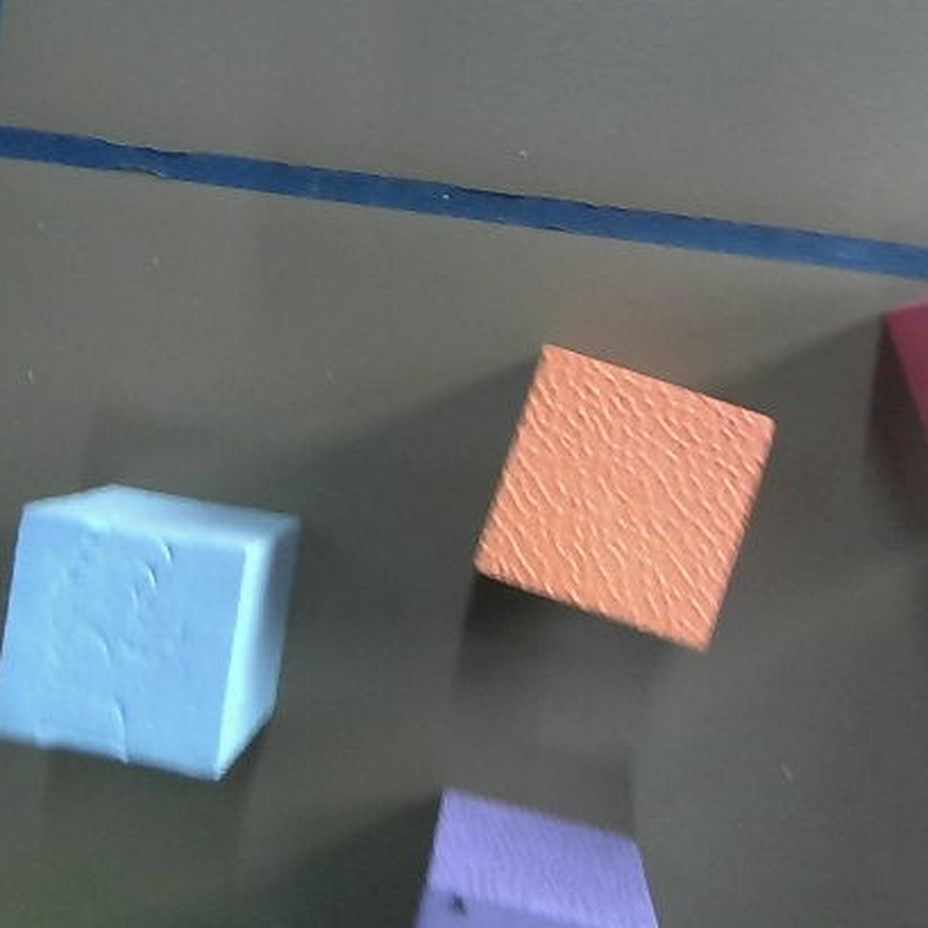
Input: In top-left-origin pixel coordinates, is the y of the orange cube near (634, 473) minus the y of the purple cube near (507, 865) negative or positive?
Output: negative
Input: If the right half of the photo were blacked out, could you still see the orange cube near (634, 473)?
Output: no
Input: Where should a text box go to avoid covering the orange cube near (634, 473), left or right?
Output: left
